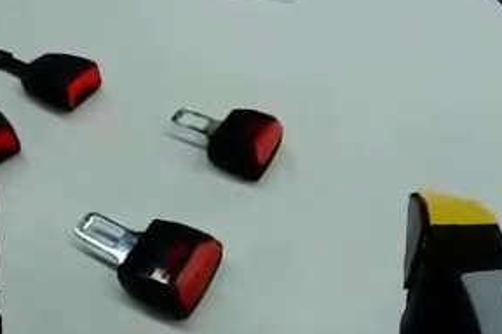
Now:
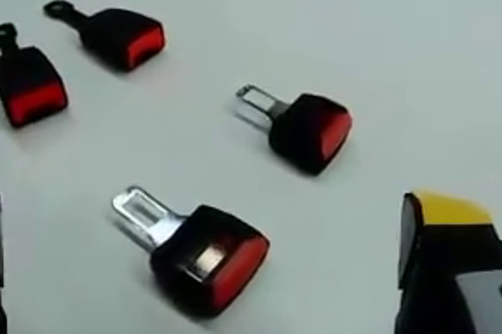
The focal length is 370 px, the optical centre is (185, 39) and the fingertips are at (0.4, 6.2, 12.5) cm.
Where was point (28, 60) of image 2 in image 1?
out of view
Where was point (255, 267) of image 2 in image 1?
[213, 268]
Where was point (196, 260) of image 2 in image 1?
[158, 269]
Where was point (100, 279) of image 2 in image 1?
[73, 297]
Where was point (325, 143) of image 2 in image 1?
[259, 151]
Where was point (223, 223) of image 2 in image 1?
[177, 233]
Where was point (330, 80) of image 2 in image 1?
[259, 96]
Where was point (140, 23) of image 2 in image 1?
[76, 64]
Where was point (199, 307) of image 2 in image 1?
[169, 310]
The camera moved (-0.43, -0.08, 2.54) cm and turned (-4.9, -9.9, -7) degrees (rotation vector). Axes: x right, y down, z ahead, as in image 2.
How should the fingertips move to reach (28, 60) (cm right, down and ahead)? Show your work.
Same point in image 1: out of view, so can't triangulate
Depth by eye ~ 29.4 cm
Right of the camera ~ -13.3 cm
Down from the camera ~ 1.7 cm
Offset = (right, down, depth) - fingertips = (-13.3, 1.7, 29.4) - (0.4, 6.2, 12.5) = (-13.7, -4.5, 16.9) cm
Is that point where the fingertips would close? no
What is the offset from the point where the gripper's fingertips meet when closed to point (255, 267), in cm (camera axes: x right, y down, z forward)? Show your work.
Same point in image 1: (213, 268)
Lens distortion: large, but it mostly cancels out here
With the camera's turn undone = (213, 268) rotated by (4.9, 9.9, 7) degrees = (250, 236)
Shift in y = 236 - 267 = -31 px
Pixels from centre = 236 - 39 = 197 px
Depth = (focal length * move down - pixels from centre * move ahead) / shift = (370 * (-0.08) - 197 * 2.54) / (-31) = (-29.6 - 500.38) / (-31) = -529.98 / (-31) = 17.1 cm
Right of the camera ~ 3.8 cm
Down from the camera ~ 12.4 cm
Offset = (right, down, depth) - fingertips = (3.8, 12.4, 17.1) - (0.4, 6.2, 12.5) = (3.4, 6.2, 4.6) cm
Is that point where the fingertips would close? no
